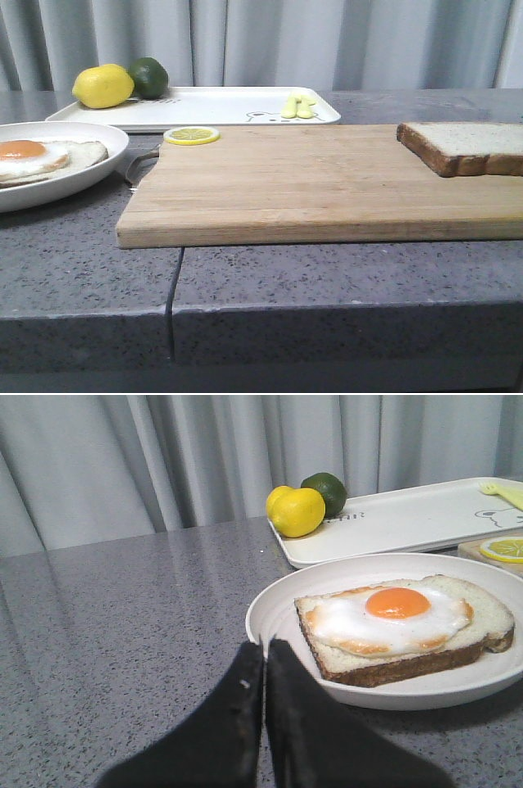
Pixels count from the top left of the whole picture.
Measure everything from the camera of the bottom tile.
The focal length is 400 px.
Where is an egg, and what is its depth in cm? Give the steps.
Position in the image: (393, 618)
Edges: (308, 624), (471, 618)
Size in the image = sqrt((471 - 308)^2 + (624 - 618)^2) = 163 px
True size: about 10.4 cm
Distance from the camera = focal length * true size / size in the image = 400 * 10.4 / 163 = 25.5 cm
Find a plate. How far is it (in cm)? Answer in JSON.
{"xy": [270, 610], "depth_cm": 32.6}
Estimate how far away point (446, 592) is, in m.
0.30
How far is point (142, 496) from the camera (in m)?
0.70
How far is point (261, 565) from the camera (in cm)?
47.6
